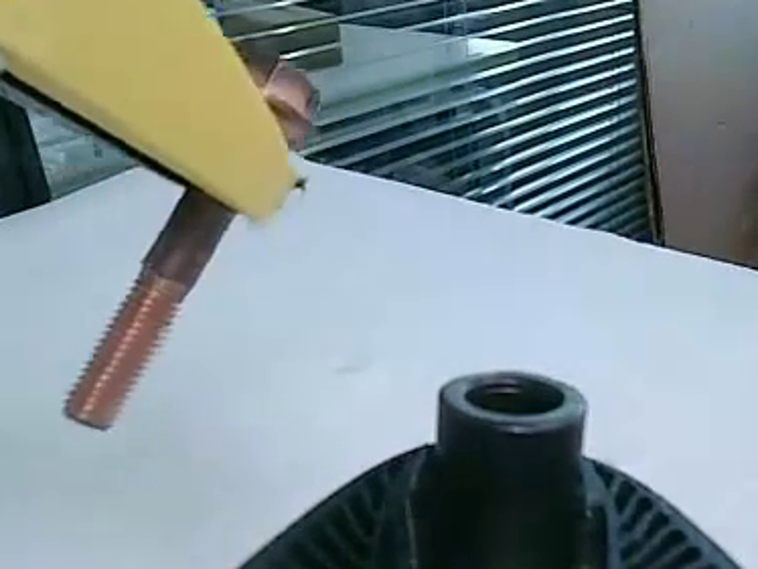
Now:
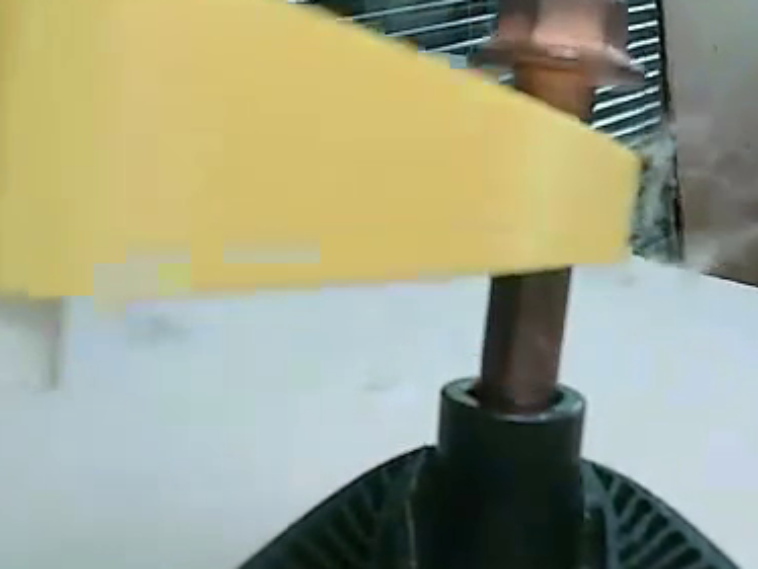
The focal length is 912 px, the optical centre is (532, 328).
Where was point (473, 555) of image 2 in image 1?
moved
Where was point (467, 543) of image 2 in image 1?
moved
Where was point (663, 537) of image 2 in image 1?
on the gripper
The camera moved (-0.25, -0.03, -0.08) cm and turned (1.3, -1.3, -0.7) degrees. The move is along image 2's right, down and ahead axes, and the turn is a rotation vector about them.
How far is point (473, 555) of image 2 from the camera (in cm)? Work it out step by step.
In image 1: it moved, so can't triangulate
Depth by eye ~ 12.9 cm
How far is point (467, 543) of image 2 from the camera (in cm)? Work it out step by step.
In image 1: it moved, so can't triangulate
Depth by eye ~ 12.9 cm
